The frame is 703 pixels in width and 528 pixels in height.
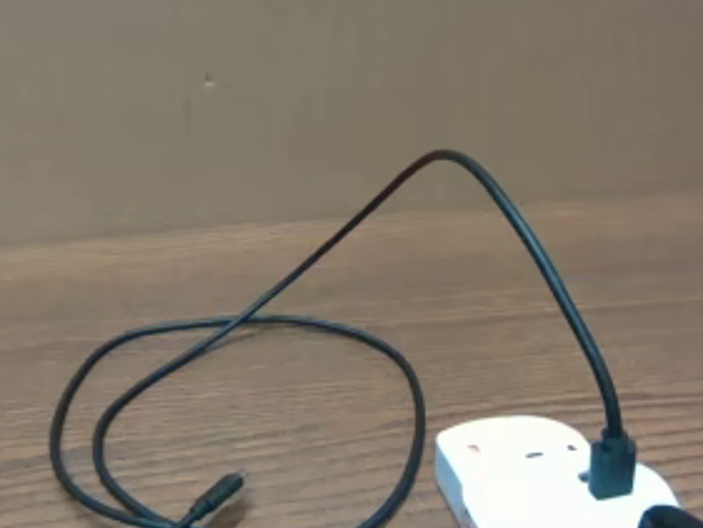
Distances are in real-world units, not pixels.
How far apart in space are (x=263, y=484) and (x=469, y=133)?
35.9cm

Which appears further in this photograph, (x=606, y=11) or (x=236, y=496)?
(x=606, y=11)

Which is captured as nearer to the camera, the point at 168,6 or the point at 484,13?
the point at 168,6

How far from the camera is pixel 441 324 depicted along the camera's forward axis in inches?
19.48

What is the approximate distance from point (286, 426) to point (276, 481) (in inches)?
1.58

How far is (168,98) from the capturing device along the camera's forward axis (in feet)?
1.919

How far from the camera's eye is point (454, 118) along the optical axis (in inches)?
24.81

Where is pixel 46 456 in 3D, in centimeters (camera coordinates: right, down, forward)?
(-15.0, 9.5, 38.3)

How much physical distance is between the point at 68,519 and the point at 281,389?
132mm

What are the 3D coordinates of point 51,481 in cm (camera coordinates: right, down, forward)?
(-14.2, 10.3, 36.8)

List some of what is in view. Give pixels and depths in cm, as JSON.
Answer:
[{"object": "table", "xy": [283, 436], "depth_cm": 39.9}, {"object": "cardboard wall", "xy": [198, 1], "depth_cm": 56.0}]

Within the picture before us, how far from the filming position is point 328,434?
0.401m

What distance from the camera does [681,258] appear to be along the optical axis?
567 mm

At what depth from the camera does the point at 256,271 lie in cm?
55.7

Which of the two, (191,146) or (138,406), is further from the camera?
(191,146)

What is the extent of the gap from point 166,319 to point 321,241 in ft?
0.473

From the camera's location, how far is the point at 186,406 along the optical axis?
0.421 meters

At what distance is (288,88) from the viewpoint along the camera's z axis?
598 millimetres
